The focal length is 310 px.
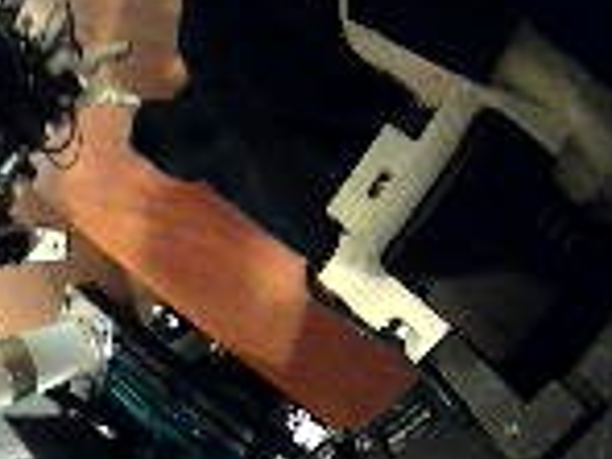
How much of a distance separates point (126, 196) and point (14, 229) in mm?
163

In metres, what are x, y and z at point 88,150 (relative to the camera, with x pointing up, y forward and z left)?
(0.115, 0.352, 0.285)

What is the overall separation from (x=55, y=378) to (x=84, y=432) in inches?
7.33

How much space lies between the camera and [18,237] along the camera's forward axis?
17.8cm

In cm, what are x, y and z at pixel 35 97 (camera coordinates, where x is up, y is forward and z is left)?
(8.7, 13.6, 15.6)

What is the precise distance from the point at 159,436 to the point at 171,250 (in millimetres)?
321

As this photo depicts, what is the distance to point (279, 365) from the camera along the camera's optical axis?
0.29m

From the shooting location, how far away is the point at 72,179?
0.36 meters

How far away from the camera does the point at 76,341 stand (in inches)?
14.85

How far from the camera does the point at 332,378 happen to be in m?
0.27

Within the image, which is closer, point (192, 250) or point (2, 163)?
point (2, 163)

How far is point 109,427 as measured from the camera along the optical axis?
0.41m

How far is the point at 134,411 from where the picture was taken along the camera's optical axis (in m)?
0.40

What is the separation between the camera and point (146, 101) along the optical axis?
293mm

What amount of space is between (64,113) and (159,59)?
0.20 metres

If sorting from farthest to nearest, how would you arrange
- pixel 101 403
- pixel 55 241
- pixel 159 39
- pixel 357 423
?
pixel 101 403, pixel 159 39, pixel 357 423, pixel 55 241

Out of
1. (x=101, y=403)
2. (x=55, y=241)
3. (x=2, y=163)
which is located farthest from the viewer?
(x=101, y=403)

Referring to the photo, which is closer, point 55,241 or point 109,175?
point 55,241

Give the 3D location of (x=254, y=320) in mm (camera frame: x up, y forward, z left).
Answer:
(-88, 293, 48)

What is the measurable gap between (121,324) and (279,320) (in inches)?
11.29

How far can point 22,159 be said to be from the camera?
0.14 meters

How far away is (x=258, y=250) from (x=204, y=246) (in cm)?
6.0

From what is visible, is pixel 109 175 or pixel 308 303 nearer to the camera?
pixel 308 303
